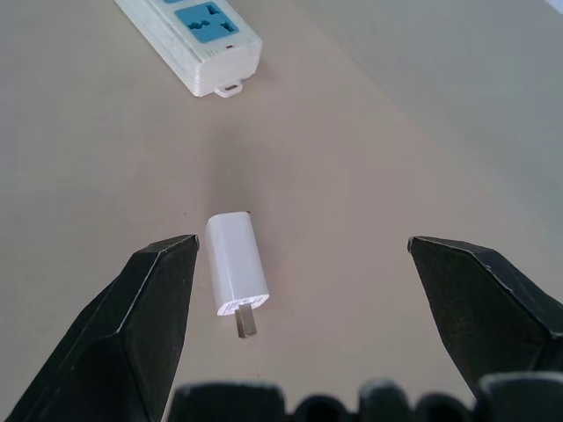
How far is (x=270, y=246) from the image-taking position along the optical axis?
8.96 inches

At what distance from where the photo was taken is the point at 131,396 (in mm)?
62

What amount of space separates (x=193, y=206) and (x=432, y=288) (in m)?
0.167

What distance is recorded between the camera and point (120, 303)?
0.206 feet

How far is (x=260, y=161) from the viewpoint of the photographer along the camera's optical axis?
10.07 inches

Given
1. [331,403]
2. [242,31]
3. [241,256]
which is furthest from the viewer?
[242,31]

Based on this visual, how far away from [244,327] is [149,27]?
8.94 inches

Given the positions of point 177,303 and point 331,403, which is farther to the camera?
point 177,303

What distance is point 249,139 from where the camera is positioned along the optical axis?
0.857 ft

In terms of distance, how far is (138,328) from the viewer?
0.063 metres

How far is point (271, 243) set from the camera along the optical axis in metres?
0.229

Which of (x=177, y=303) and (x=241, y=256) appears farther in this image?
(x=241, y=256)

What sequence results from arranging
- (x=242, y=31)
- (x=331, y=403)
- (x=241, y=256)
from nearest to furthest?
1. (x=331, y=403)
2. (x=241, y=256)
3. (x=242, y=31)

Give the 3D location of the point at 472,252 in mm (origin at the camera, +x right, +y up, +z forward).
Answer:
(43, -9, 76)

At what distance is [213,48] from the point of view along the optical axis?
0.243 meters

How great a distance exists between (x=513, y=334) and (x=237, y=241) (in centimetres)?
14.9

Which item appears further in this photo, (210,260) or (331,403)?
(210,260)

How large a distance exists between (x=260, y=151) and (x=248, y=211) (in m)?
0.052

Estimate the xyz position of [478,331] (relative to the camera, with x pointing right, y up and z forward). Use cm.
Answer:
(4.2, -2.5, 7.2)

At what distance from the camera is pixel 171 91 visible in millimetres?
258

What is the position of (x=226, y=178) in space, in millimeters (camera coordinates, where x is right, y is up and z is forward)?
(-35, 23, 241)

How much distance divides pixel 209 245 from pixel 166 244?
0.385ft

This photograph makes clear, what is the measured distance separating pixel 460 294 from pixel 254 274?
0.129 m
